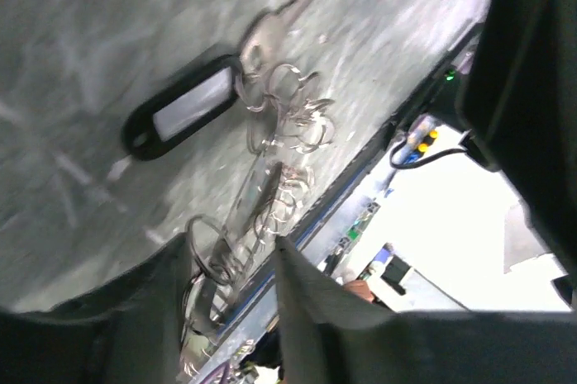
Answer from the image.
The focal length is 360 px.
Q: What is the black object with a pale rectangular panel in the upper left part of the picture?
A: It is a black key tag with a pale label window.
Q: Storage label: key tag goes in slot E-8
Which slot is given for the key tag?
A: The key tag goes in slot E-8.
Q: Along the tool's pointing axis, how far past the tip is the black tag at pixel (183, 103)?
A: 1.7 cm
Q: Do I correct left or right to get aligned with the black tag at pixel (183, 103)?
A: Left
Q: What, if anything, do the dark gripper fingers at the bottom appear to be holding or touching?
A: Metal rings, or very close to them
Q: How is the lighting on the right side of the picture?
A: Very bright and overexposed
